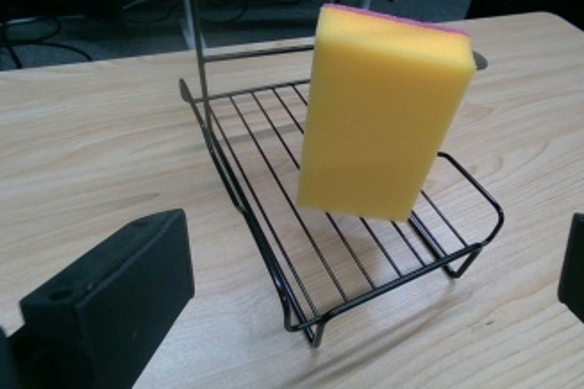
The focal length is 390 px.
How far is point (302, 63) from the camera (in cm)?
40.7
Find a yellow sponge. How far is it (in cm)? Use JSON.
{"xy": [381, 113], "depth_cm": 18.0}
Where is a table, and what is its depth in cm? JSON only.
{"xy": [72, 157], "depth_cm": 27.9}
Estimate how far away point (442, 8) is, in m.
2.22
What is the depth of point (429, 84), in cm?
16.9
